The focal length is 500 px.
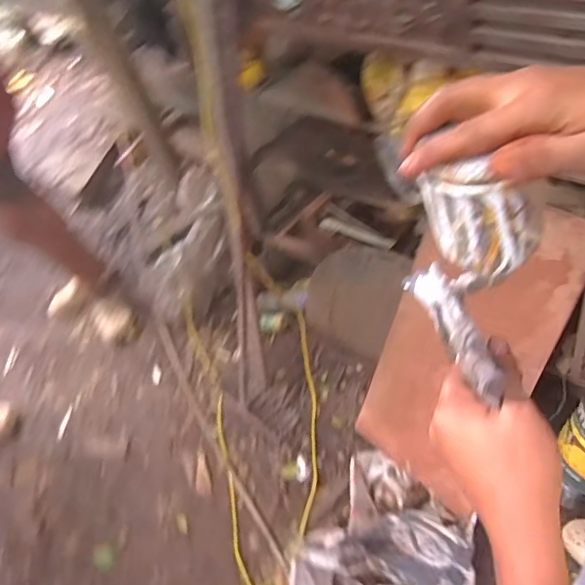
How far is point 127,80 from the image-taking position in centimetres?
200.5

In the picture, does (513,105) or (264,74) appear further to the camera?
(264,74)

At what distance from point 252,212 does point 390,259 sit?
609 mm

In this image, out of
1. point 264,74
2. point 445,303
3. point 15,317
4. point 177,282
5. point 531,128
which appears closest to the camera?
point 531,128

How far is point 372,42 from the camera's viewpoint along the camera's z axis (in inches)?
35.02

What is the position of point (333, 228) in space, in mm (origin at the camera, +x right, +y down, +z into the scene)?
(137, -213, 1613)

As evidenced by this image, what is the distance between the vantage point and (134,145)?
7.243 feet

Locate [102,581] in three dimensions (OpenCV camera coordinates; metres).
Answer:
(-0.449, 0.699, 1.454)

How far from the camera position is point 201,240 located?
1.842 m

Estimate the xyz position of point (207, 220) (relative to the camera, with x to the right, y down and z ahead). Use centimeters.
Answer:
(-31.5, -29.0, 198.9)

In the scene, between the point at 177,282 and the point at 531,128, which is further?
the point at 177,282

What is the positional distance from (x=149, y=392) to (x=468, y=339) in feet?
5.224

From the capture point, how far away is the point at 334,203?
160.1 cm

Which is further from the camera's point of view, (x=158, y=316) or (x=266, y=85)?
(x=158, y=316)

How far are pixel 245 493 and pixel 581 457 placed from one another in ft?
2.856

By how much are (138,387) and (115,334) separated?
24.6 centimetres

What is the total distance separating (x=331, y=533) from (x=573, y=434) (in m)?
0.614

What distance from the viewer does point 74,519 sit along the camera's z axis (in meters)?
1.555

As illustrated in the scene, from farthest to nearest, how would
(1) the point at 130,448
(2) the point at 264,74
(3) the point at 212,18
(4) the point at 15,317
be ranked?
1. (4) the point at 15,317
2. (1) the point at 130,448
3. (2) the point at 264,74
4. (3) the point at 212,18

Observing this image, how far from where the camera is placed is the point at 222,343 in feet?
6.041

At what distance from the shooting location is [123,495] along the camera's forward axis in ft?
5.193

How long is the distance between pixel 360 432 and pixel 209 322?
27.89 inches

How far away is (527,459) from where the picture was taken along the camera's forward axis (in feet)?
0.955
